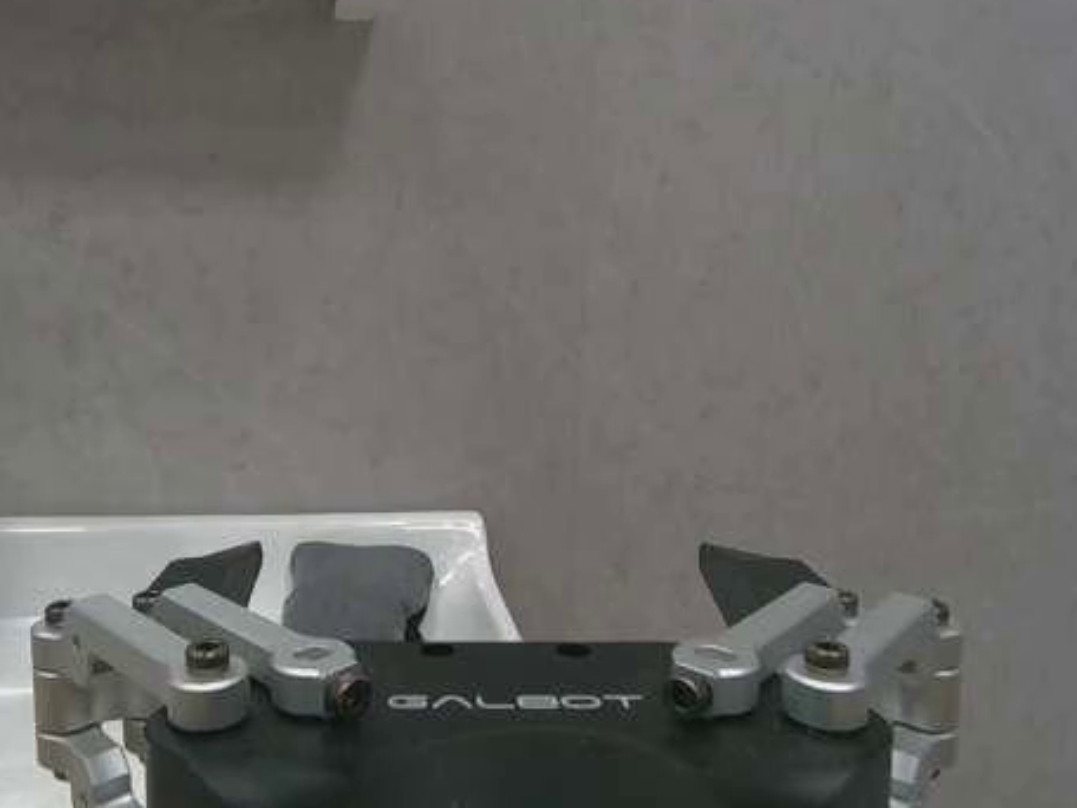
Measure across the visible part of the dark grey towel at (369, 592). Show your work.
Real size: about 9.1 cm
Opposite edges: (294, 590), (429, 595)
Size in the image = sqrt((429 - 294)^2 + (595 - 590)^2) = 135 px
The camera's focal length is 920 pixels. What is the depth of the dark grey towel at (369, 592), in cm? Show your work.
Distance from the camera = focal length * real size / size in the image = 920 * 9.1 / 135 = 62.0 cm
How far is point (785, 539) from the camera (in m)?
0.767
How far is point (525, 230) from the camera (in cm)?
69.7
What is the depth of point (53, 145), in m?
0.638
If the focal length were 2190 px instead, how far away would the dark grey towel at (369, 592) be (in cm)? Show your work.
Distance from the camera = focal length * real size / size in the image = 2190 * 9.1 / 135 = 147.6 cm
